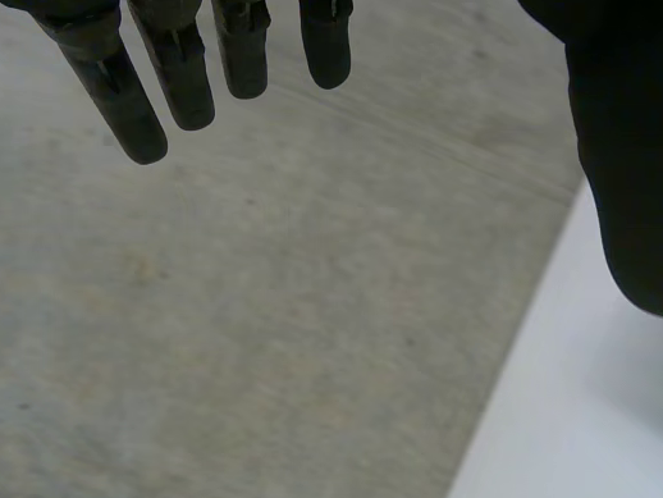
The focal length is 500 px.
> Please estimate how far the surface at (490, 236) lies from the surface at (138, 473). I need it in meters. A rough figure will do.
0.46 meters or so.
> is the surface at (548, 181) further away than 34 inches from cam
no
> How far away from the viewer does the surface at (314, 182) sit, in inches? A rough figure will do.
Roughly 21 inches.
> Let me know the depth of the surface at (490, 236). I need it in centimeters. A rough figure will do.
53 centimeters or so.
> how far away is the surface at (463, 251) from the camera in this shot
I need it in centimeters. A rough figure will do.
Roughly 53 centimeters from the viewpoint.
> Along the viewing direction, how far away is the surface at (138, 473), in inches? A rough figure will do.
Somewhere near 22 inches.
